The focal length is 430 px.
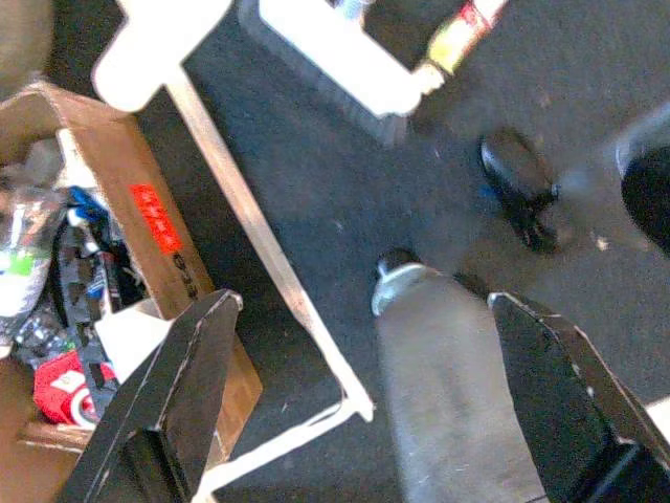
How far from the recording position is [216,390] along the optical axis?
92mm

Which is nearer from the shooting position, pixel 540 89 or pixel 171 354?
pixel 171 354

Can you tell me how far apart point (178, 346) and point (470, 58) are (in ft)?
1.88

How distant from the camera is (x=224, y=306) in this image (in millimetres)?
101

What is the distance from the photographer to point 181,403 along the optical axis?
7.3cm

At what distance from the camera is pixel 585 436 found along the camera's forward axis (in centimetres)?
7.0

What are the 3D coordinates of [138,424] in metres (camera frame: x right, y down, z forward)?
(-0.031, 0.028, 0.065)

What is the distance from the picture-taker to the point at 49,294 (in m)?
0.49

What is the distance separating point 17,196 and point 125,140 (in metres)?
0.13

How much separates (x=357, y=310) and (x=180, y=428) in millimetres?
527

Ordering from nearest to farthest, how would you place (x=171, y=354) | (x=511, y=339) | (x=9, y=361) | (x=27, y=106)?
(x=171, y=354), (x=511, y=339), (x=27, y=106), (x=9, y=361)

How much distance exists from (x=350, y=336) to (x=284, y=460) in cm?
21.4

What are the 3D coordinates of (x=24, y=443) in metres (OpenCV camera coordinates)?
(-0.375, 0.236, 0.502)

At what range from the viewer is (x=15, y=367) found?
521 mm

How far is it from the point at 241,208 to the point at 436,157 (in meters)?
0.27

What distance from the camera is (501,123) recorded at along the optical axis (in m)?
0.56

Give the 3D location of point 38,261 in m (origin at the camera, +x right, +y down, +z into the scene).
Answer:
(-0.338, 0.016, 0.473)

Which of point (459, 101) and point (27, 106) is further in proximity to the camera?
point (459, 101)

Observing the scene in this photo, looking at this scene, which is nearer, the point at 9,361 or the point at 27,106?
the point at 27,106

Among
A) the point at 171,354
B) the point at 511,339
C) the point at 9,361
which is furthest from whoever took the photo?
the point at 9,361

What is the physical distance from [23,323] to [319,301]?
1.158ft

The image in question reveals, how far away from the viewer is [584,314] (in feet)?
1.91

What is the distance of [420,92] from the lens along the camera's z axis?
1.823 ft
